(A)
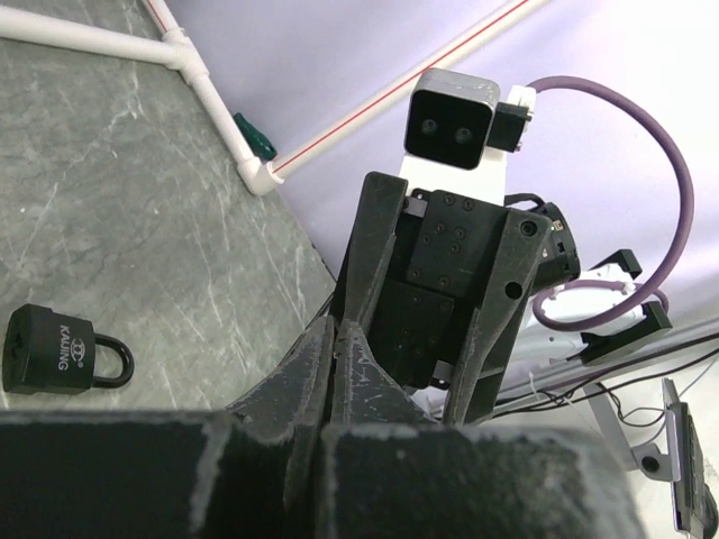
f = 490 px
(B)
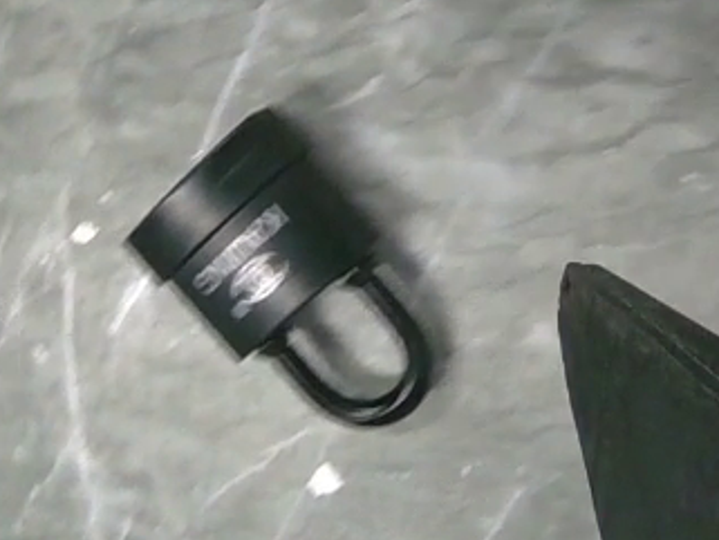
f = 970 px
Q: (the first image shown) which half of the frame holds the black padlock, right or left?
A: Left
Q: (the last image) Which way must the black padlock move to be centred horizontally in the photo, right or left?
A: Right
